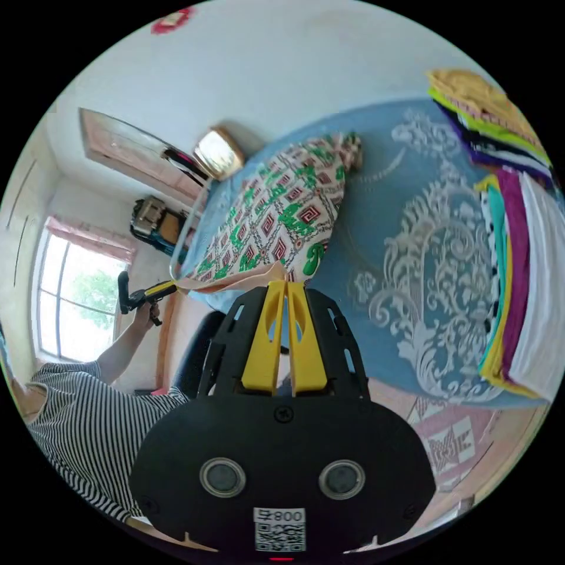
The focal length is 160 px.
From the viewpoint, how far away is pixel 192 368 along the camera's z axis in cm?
64.6

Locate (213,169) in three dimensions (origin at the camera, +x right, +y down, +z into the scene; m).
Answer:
(-0.712, -1.193, 1.325)

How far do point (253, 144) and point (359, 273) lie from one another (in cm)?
139.3

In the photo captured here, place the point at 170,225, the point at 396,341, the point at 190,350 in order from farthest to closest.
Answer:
the point at 170,225 > the point at 190,350 > the point at 396,341

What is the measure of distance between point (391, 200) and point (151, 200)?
357.2 centimetres

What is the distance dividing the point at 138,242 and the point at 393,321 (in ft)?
15.373

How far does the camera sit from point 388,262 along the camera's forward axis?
35.5 cm

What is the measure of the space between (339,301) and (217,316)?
0.598 m

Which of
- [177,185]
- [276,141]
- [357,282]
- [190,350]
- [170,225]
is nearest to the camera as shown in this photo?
[357,282]

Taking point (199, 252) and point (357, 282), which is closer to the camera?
point (357, 282)

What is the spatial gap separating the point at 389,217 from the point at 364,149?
37.2 cm

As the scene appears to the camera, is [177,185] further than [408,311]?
Yes

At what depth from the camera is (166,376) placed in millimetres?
3314

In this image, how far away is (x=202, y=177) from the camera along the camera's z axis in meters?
1.517

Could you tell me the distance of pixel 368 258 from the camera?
390 mm

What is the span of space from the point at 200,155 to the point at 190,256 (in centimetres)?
100.8

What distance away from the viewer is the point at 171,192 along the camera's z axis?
2.202 m

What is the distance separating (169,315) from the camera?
12.019 feet

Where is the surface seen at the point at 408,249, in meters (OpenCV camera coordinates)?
(0.303, -0.093, 0.327)

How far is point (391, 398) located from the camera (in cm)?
72.4

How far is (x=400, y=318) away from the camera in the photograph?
0.303 metres

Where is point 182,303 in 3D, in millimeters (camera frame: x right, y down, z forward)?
(-2370, 354, 3437)

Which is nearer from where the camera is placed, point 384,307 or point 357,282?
point 384,307
